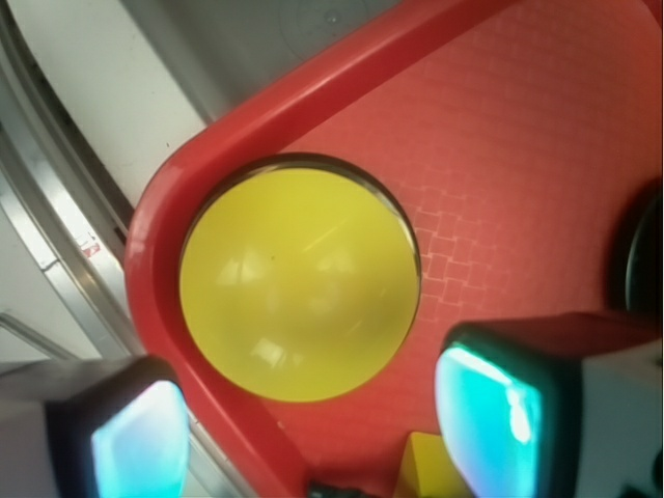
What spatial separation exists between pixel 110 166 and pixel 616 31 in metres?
0.218

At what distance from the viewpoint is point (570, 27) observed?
125 millimetres

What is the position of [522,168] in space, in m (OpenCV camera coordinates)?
(0.081, -0.033, 0.129)

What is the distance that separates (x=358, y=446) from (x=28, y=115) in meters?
0.183

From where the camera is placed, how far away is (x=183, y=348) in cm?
11.7

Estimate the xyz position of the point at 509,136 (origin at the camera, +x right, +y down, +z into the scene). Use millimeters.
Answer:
(75, -45, 128)

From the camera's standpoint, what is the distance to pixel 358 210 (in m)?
0.095

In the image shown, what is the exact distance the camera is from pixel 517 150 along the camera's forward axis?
0.129 meters

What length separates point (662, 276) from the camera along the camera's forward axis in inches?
4.70

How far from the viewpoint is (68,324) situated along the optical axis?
143 mm

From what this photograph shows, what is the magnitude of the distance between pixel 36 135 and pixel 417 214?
144 millimetres

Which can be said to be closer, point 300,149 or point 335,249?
point 335,249

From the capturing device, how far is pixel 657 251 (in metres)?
0.121

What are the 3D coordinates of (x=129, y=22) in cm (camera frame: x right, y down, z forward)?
(-7.5, -9.3, 12.8)

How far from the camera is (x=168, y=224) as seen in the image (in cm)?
11.3

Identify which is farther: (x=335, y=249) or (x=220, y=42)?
(x=220, y=42)

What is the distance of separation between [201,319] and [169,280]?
27 millimetres

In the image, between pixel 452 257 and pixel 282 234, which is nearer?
pixel 282 234

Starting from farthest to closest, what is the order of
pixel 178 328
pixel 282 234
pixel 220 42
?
1. pixel 220 42
2. pixel 178 328
3. pixel 282 234

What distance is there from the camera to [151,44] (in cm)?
13.0

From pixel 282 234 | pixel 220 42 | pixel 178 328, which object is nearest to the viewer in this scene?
pixel 282 234

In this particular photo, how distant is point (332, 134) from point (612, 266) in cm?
12.7

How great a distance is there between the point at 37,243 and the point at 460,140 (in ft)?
0.520
